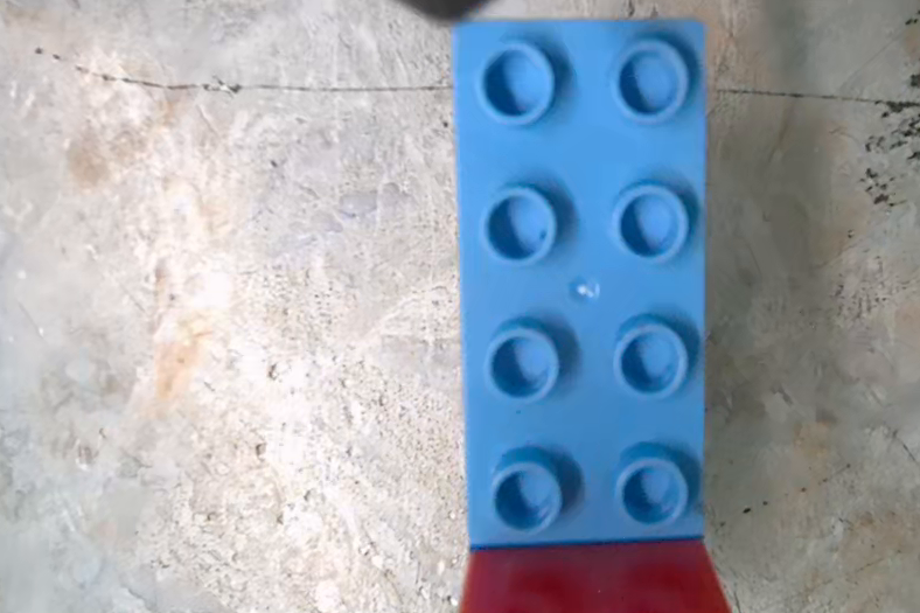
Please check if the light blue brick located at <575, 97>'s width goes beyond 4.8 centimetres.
No
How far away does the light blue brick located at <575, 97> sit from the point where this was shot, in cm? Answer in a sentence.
Looking through the camera, the light blue brick located at <575, 97> is about 9.6 centimetres away.
